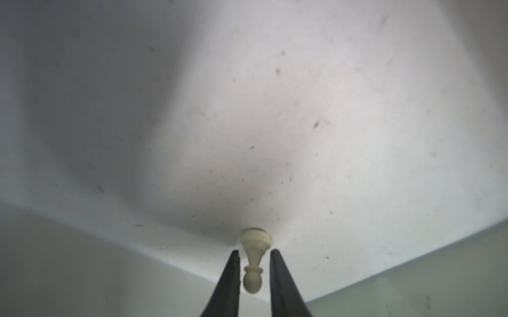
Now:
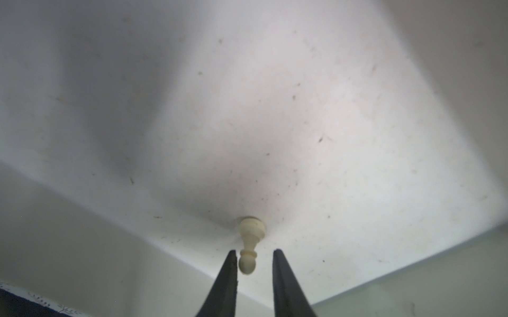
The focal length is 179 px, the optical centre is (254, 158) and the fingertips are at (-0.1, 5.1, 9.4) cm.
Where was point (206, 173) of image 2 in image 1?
[182, 175]
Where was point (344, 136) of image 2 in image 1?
[345, 117]
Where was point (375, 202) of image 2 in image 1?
[385, 193]
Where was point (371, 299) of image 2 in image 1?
[380, 292]
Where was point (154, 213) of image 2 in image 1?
[134, 222]
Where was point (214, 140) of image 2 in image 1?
[185, 135]
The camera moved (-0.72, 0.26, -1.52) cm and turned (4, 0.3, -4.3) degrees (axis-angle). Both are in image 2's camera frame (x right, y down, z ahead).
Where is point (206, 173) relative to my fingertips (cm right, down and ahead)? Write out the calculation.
Match in image 1: (182, 175)
Lens distortion: small
Corrected for the turn = (182, 175) rotated by (-4, -0.3, 4.3) degrees = (179, 182)
Disparity in x = 179 - 206 = -27 px
Pixels from centre = 179 - 254 = -75 px
Depth = (focal length * move right - pixels from centre * move ahead) / disparity = (179 * (-0.72) - (-75) * (-1.52)) / (-27) = (-128.88 - 114) / (-27) = -242.88 / (-27) = 9.0 cm
Right of the camera = (x - centre x) * depth / focal length = (206 - 254) * 9.0 / 179 = -2.4 cm
Down from the camera = (y - centre y) * depth / focal length = (173 - 158) * 9.0 / 179 = 0.8 cm
Offset = (right, down, depth) - fingertips = (-2.4, 0.8, 9.0) - (-0.1, 5.1, 9.4) = (-2.3, -4.3, -0.4) cm
If I closed now, would that point be between the fingertips? no
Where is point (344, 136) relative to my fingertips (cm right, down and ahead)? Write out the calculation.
Match in image 1: (345, 117)
Lens distortion: small
Corrected for the turn = (345, 117) rotated by (-4, -0.3, 4.3) degrees = (345, 137)
Disparity in x = 345 - 344 = 1 px, too small to triangulate
Estimated depth: about 7.6 cm
Right of the camera = (x - centre x) * depth / focal length = (344 - 254) * 7.6 / 179 = 3.8 cm
Down from the camera = (y - centre y) * depth / focal length = (136 - 158) * 7.6 / 179 = -0.9 cm
Offset = (right, down, depth) - fingertips = (3.8, -0.9, 7.6) - (-0.1, 5.1, 9.4) = (3.9, -6.0, -1.8) cm
If I closed now, would that point be between the fingertips? no
